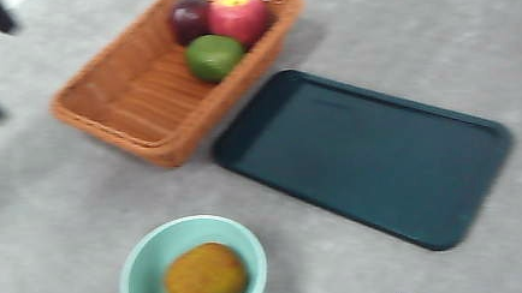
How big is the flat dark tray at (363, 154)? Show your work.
Actual size ≈ 27.0 cm
Edge pixels: (248, 103), (487, 195)
Apparent size = √((487 − 248)² + (195 − 103)²) = 256 px
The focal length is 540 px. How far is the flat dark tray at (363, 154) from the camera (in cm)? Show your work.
Depth = focal length × actual size ÷ apparent size = 540 × 27.0 ÷ 256 = 57.0 cm
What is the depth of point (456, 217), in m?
0.48
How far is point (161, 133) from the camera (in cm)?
63.7
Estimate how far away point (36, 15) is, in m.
0.90
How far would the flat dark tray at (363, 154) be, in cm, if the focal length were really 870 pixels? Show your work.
Depth = focal length × actual size ÷ apparent size = 870 × 27.0 ÷ 256 = 91.8 cm
